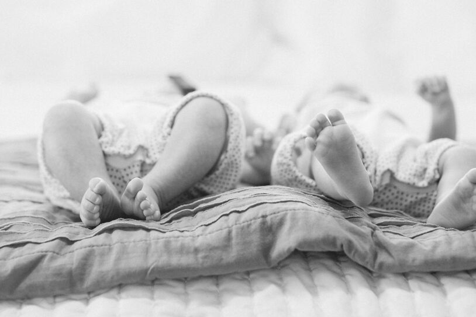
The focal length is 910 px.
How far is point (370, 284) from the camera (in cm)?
71.4
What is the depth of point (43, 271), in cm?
68.6
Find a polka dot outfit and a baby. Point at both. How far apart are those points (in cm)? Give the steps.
Polka dot outfit: at (146, 148), depth ≈ 85.5 cm
Baby: at (386, 159), depth ≈ 85.5 cm
Offset across the image ≈ 22.7 cm
Depth offset = 85.5 - 85.5 = 0.0 cm
Distance = √(offset across the image² + depth offset²) = √(22.7² + 0.0²) = 22.7 cm
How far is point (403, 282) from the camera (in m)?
0.714
